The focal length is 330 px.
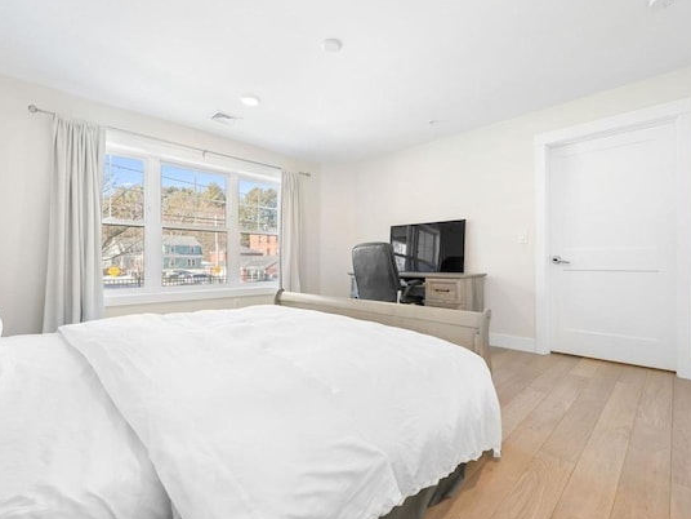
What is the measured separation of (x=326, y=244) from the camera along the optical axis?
15.8ft

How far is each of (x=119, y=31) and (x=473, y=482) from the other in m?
3.09

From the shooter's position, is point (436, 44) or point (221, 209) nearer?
point (436, 44)

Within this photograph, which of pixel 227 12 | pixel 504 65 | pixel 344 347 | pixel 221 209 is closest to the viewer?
pixel 344 347

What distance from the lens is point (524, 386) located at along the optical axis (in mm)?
2331

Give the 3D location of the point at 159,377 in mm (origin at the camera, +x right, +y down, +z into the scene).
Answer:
(-496, 315, 882)

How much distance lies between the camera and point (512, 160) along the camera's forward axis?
3374 mm

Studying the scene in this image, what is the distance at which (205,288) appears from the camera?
3.74 m

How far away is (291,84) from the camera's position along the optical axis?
269cm

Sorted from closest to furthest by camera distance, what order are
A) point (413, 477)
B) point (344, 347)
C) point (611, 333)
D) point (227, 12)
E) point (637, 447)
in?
point (413, 477)
point (344, 347)
point (637, 447)
point (227, 12)
point (611, 333)

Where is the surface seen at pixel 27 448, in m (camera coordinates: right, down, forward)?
(-0.63, 0.38, 0.66)

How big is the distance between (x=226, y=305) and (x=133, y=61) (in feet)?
7.98

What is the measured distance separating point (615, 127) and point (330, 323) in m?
2.98

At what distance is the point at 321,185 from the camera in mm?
4833

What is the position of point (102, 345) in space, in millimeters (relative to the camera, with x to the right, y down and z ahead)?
(-824, 291, 1124)

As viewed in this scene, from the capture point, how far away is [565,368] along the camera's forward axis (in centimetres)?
272

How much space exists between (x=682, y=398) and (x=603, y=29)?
238 centimetres

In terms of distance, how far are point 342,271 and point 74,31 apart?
3636 mm

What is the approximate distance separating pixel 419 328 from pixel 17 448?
4.69ft

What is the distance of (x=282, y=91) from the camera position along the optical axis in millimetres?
2795

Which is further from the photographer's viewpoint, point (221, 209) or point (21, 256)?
point (221, 209)

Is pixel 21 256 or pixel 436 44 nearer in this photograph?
pixel 436 44

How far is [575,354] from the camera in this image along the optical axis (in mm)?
3065
